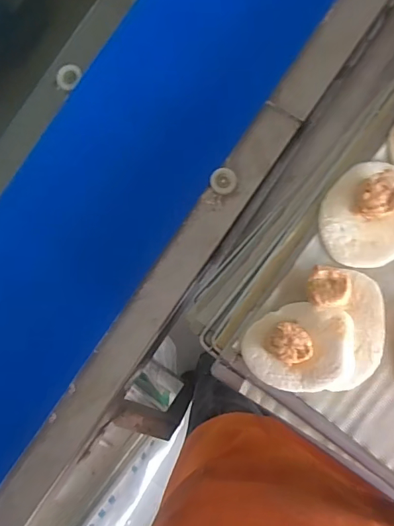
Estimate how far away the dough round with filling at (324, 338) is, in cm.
42.3
